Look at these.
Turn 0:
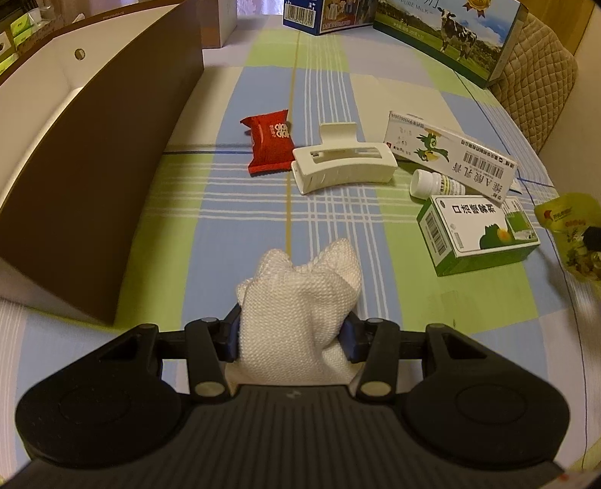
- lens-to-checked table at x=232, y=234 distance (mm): 201
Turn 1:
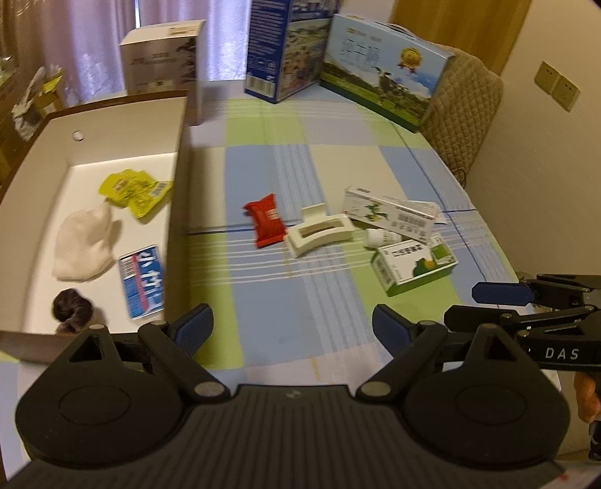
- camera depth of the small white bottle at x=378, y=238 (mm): 356
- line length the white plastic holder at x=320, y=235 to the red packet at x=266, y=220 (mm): 68
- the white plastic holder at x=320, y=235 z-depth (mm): 340
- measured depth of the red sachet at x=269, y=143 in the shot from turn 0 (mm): 228
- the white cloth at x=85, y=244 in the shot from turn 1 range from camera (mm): 263
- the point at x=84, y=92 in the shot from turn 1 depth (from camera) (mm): 1064
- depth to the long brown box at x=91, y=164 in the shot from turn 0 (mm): 123
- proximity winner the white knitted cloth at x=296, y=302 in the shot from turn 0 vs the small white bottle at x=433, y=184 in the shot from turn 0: white knitted cloth
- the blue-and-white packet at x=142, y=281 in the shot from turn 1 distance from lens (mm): 257
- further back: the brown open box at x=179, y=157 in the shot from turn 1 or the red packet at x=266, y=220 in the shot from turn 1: red packet
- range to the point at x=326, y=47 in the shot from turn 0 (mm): 378
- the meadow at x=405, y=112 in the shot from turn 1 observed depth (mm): 554
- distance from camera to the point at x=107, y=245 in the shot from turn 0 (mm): 151
